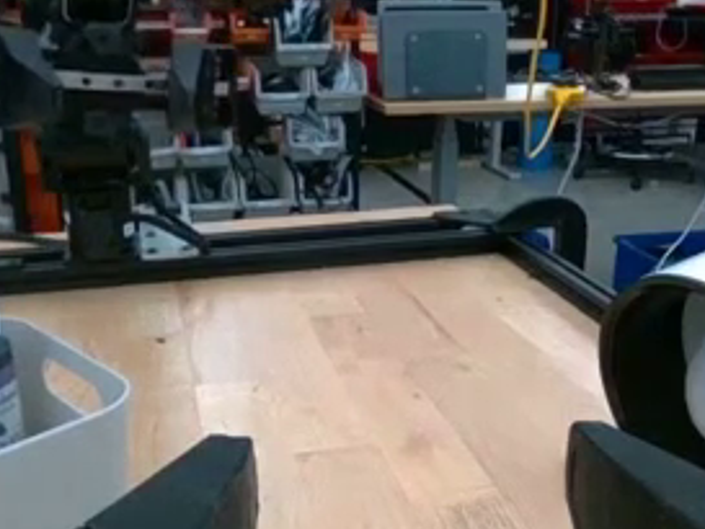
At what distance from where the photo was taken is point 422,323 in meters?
0.623

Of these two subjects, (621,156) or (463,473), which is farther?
(621,156)

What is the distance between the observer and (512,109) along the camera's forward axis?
6.979 ft

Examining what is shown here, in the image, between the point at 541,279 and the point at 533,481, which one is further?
the point at 541,279

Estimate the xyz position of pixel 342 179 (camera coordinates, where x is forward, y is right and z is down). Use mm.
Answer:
(2223, -28, -221)

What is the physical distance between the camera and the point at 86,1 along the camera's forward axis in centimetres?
54.5

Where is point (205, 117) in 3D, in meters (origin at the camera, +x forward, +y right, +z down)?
(0.558, -0.097, -0.097)

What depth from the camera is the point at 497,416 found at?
1.593 feet

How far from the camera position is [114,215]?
69.2 cm

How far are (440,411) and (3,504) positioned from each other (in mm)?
270

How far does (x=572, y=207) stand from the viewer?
0.803 meters

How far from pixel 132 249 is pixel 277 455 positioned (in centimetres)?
32.5

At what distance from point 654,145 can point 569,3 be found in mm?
1198

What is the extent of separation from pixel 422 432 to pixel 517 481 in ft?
0.217

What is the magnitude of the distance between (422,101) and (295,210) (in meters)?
0.419

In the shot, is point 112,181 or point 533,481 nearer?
point 533,481

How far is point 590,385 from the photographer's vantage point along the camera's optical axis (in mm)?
525

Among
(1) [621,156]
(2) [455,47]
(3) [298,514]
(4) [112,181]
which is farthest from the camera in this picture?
(1) [621,156]

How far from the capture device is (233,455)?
0.090m

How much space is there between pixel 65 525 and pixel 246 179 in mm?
1905

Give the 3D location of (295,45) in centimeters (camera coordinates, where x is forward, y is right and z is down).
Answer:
(208.2, -14.0, -53.5)

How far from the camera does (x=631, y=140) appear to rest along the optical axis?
3916 mm

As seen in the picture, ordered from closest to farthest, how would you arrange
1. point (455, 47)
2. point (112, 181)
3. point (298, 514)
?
point (298, 514), point (112, 181), point (455, 47)
